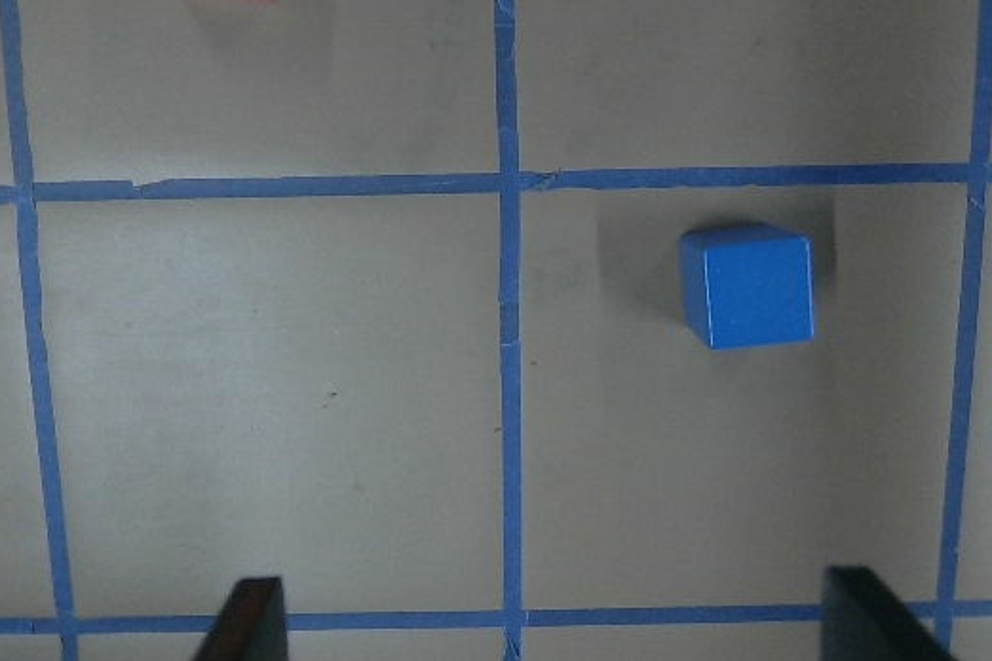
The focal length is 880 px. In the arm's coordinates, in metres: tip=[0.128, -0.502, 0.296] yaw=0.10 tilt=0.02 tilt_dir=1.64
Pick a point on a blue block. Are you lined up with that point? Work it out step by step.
Blue block: pixel (747, 274)
Where the gripper would land: (507, 330)
Offset right in the picture ≈ 0.108 m
Offset up in the picture ≈ 0.031 m
Picture right, in the arm's axes = (cos(yaw), sin(yaw)) = (cos(0.10), sin(0.10)) = (0.995, 0.100)
Picture up, in the arm's axes = (-sin(yaw), cos(yaw)) = (-0.100, 0.995)
Move = offset right · picture right + offset up · picture up = 0.108 · (0.995, 0.100) + 0.031 · (-0.100, 0.995) = (0.104, 0.042) m
Target = tip + move = (0.128, -0.502) + (0.104, 0.042) = (0.232, -0.460) m
Length of the move = √(0.104² + 0.042²) = 0.112 m
Lined up (within 0.02 m)? 0.112 ≥ 0.02, so no
